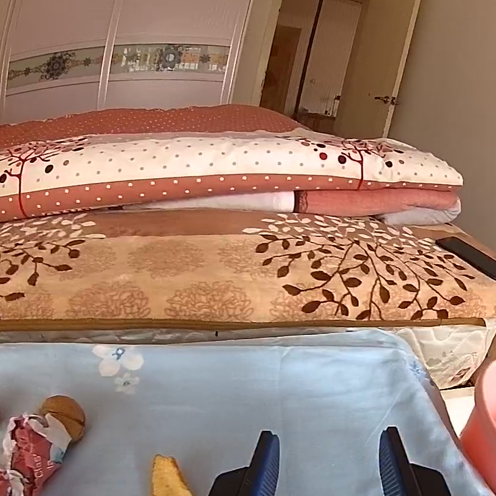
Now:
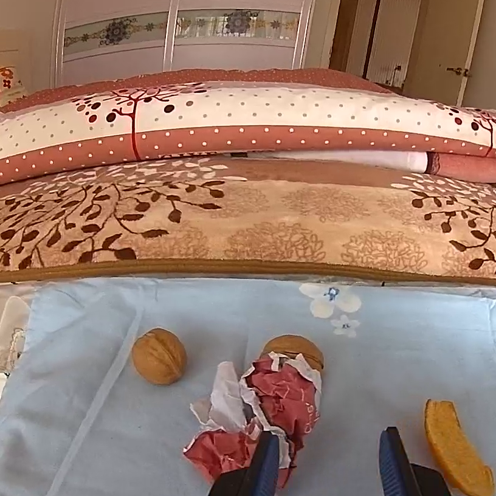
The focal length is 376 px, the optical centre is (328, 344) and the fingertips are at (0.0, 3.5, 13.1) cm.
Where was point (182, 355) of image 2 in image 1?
out of view
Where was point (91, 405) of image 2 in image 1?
out of view
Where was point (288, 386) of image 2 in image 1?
[26, 440]
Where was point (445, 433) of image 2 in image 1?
[169, 486]
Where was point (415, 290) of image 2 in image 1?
[208, 344]
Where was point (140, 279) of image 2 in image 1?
out of view
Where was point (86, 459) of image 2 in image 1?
out of view
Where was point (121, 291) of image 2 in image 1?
out of view
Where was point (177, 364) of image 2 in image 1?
out of view
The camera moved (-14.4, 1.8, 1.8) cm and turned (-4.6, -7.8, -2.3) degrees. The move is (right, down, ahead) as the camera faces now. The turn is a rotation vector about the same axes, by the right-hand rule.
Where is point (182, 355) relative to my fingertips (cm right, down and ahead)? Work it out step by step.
Same point in image 1: out of view, so can't triangulate
Estimated depth ≈ 21.7 cm
Right of the camera ≈ -8.9 cm
Down from the camera ≈ 0.7 cm
Offset = (right, down, depth) − fingertips = (-8.9, 0.7, 21.7) − (0.0, 3.5, 13.1) = (-8.9, -2.8, 8.6) cm
Would the fingertips close on that exact spot? no
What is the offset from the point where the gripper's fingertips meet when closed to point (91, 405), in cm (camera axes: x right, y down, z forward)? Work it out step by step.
Same point in image 1: out of view, so can't triangulate
Estimated depth ≈ 19.3 cm
Right of the camera ≈ -14.4 cm
Down from the camera ≈ 3.7 cm
Offset = (right, down, depth) − fingertips = (-14.4, 3.7, 19.3) − (0.0, 3.5, 13.1) = (-14.4, 0.2, 6.2) cm
Would the fingertips close on that exact spot? no
